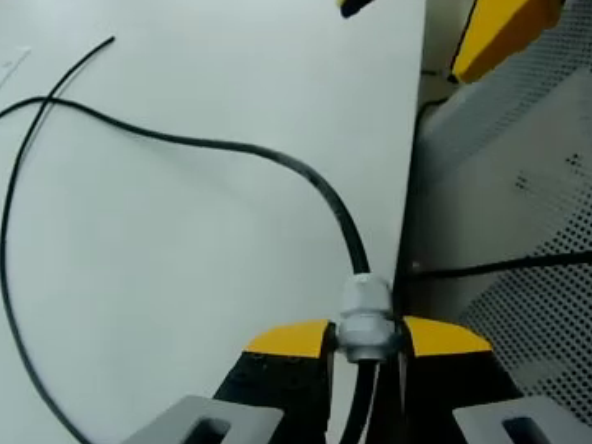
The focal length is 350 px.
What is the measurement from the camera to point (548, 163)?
5.88 inches

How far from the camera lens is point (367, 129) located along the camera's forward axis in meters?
0.279

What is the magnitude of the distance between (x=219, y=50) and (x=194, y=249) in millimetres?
220

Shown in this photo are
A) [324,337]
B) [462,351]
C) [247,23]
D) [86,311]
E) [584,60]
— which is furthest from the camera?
[247,23]

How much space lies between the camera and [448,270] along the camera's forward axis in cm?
20.6

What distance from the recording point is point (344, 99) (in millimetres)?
295

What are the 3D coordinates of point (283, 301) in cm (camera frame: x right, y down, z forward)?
(-0.9, 5.2, 22.5)

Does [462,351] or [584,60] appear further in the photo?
[584,60]

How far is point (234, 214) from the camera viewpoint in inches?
9.95

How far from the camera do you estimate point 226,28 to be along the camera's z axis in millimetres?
352

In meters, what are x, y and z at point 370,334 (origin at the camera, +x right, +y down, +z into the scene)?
(0.024, 0.039, 0.113)

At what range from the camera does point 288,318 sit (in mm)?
220

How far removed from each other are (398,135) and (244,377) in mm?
246

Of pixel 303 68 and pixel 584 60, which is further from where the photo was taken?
pixel 303 68

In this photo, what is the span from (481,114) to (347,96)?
0.421 feet

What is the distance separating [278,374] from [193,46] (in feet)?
1.188

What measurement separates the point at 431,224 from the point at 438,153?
58mm

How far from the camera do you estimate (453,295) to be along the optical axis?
19.8 centimetres

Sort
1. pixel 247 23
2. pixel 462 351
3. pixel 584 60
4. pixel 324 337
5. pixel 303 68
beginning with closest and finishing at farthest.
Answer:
pixel 462 351, pixel 324 337, pixel 584 60, pixel 303 68, pixel 247 23

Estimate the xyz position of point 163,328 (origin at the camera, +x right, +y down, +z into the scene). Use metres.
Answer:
(-0.092, 0.074, 0.220)

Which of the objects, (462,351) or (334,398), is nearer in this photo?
(462,351)

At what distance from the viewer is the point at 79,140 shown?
293 millimetres

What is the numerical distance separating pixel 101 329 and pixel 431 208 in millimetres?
262
